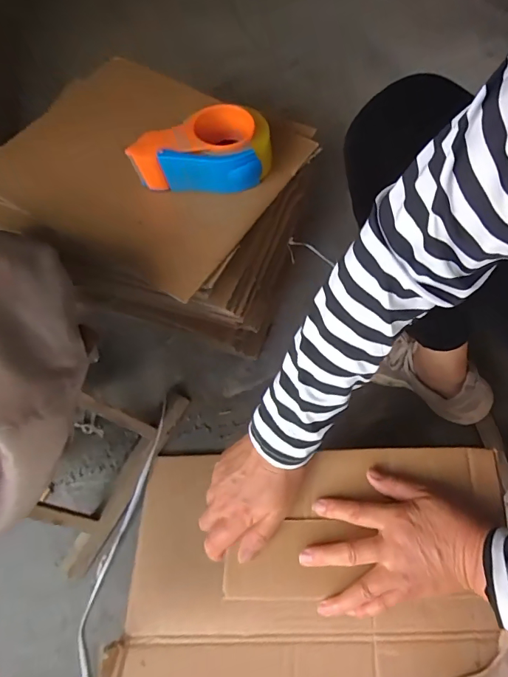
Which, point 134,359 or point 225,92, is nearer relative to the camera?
point 134,359

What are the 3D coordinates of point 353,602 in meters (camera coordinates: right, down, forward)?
(0.093, 0.226, 0.368)

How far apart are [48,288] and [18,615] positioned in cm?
47.7

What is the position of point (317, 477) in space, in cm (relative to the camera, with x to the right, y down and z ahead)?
(7.1, 13.5, 42.4)

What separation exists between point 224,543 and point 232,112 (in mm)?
506

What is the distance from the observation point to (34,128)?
678mm

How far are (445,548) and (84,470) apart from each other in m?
0.568

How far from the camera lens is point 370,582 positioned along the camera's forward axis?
366 mm

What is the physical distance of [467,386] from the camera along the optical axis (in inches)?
21.76

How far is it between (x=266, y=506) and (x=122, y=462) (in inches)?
15.58

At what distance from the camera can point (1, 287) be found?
0.427 metres

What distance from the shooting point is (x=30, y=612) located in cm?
66.1

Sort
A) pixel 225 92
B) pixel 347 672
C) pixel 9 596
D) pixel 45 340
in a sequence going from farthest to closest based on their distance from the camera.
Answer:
1. pixel 225 92
2. pixel 9 596
3. pixel 347 672
4. pixel 45 340

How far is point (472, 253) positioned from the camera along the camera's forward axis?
0.741ft

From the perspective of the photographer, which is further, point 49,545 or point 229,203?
point 49,545

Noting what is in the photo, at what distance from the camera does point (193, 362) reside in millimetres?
780

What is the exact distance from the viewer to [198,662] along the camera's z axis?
593mm

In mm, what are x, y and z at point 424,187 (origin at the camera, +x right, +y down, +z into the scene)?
(102, -88, 227)

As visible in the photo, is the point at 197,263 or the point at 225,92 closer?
the point at 197,263

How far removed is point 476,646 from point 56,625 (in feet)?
1.810

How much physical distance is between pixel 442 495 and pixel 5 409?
382 millimetres

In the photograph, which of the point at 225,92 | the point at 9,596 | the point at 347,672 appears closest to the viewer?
the point at 347,672

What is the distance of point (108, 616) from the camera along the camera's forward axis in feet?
2.114
